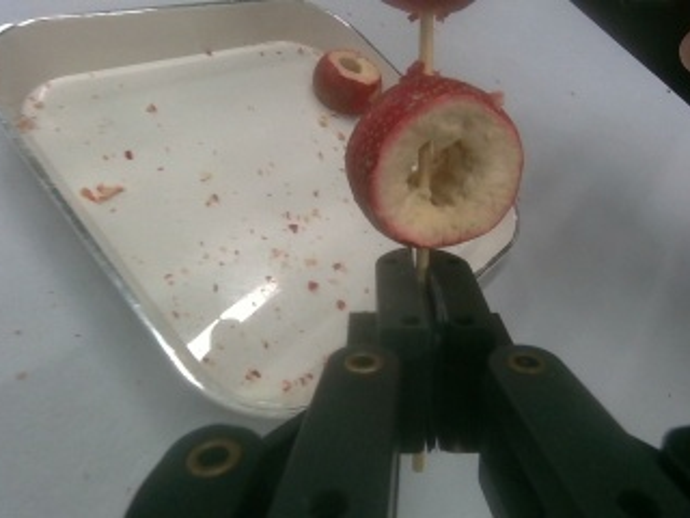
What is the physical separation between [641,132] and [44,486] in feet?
1.265

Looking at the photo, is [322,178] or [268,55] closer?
[322,178]

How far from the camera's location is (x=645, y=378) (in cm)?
19.5

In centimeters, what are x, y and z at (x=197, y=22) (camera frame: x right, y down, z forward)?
(-5.8, -9.3, 18.8)

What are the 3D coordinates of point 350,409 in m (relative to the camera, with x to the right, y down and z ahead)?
(0.001, 0.020, 0.061)

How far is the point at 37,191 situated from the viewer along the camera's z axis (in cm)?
14.2

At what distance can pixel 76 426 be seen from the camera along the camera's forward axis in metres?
0.115

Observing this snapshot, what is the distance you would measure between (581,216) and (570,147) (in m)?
0.058

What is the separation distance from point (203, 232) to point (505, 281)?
12.2cm

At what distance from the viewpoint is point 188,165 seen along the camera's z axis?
0.163 metres

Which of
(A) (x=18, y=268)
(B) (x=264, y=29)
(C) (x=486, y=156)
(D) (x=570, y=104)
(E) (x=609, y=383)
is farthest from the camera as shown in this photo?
(D) (x=570, y=104)

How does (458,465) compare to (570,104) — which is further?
(570,104)

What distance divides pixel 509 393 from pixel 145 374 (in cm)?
9.9

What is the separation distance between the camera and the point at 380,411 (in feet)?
0.199

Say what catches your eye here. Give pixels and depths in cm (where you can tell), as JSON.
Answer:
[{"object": "hollowed strawberry", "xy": [434, 162], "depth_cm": 8.3}, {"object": "thin wooden skewer", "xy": [428, 48]}]

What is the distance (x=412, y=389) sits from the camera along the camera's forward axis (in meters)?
0.077

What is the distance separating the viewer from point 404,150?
78 millimetres

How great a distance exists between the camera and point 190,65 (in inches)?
7.44
